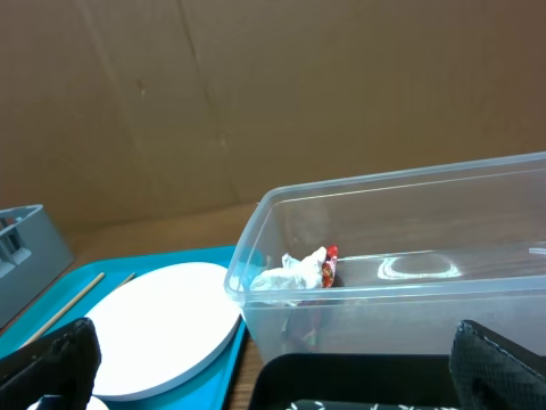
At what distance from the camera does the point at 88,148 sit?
63.3 cm

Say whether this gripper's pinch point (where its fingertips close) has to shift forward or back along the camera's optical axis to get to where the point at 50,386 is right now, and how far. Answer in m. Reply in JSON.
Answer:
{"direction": "back", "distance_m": 0.019}

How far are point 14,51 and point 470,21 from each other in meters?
0.67

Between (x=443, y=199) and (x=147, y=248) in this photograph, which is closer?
(x=443, y=199)

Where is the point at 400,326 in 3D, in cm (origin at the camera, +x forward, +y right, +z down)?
(24.2, 8.4, 8.0)

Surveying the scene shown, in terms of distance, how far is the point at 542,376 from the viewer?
0.07 m

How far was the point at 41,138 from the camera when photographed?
0.64 meters

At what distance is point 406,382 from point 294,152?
40.7 cm

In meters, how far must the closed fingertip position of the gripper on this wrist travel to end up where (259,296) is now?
0.17

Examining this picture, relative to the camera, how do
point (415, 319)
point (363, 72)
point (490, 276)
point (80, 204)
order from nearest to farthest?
point (415, 319), point (490, 276), point (363, 72), point (80, 204)

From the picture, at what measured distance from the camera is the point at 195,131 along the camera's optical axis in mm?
596

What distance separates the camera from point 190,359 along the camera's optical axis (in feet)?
1.07

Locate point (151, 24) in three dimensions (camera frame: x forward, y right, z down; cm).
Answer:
(53.0, -17.6, -26.1)

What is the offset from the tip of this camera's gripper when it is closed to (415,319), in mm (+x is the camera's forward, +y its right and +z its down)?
(143, 92, 39)

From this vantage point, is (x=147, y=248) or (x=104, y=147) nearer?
(x=147, y=248)

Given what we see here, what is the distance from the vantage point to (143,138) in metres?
0.61

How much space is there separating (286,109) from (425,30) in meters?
0.22

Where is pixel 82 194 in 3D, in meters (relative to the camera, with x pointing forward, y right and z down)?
(0.677, -0.351, -0.020)

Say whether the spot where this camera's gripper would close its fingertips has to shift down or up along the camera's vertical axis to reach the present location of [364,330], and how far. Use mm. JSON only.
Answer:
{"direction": "down", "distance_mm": 51}

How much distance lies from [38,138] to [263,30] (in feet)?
1.42

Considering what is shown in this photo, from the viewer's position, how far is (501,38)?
485 millimetres

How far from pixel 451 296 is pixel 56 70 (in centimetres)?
63.3

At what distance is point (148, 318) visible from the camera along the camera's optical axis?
1.351 ft

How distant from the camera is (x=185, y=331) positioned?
381 mm

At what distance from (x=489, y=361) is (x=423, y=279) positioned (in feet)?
1.04

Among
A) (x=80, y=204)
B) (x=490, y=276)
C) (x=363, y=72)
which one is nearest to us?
(x=490, y=276)

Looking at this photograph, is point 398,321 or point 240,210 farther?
point 240,210
